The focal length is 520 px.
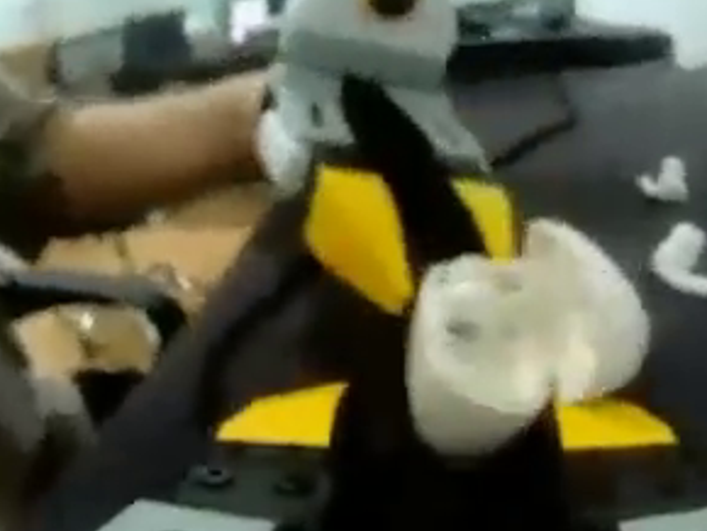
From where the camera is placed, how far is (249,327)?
191 mm

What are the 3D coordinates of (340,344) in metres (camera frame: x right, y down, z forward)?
(-0.005, 0.027, 0.175)

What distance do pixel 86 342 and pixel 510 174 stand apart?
1593mm

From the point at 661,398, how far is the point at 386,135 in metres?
0.15

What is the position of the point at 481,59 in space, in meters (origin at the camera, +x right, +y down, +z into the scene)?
(0.304, -0.495, 1.152)

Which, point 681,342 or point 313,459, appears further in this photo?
point 681,342

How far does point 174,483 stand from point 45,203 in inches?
10.79

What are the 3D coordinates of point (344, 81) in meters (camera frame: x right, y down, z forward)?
(-0.005, -0.082, 0.224)

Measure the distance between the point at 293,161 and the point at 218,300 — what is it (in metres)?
0.07

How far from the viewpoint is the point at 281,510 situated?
2.92 inches

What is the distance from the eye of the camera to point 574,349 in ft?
0.32

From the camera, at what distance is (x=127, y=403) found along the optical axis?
159mm

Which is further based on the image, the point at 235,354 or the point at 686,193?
the point at 686,193

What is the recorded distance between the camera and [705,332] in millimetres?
136

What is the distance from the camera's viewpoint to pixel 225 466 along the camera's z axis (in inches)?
3.35

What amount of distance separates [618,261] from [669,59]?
128.7 centimetres

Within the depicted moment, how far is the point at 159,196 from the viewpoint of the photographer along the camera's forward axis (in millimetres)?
320

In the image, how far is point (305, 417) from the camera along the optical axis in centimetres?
10.2

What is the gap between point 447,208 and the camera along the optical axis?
179 mm

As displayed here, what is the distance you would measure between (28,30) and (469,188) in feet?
12.46

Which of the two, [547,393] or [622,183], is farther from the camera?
[622,183]

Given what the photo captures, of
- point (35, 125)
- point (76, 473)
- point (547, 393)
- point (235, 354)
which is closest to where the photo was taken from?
point (547, 393)

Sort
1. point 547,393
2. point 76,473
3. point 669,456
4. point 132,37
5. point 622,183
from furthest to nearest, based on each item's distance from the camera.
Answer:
point 132,37
point 622,183
point 76,473
point 547,393
point 669,456
